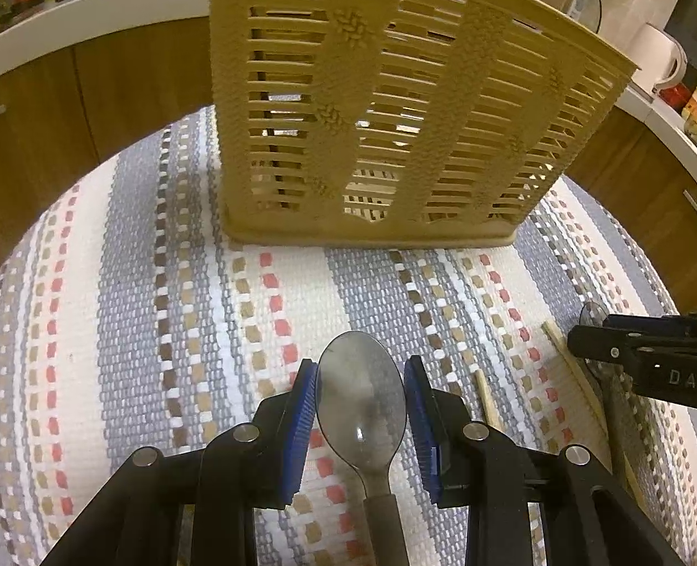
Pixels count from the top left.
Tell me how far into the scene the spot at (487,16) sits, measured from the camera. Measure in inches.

approximately 3.1 in

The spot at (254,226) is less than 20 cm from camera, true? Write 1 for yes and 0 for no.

1

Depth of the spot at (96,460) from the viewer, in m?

approximately 0.103 m

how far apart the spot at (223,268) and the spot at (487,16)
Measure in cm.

approximately 15.9 cm

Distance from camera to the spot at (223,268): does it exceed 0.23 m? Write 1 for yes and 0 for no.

0

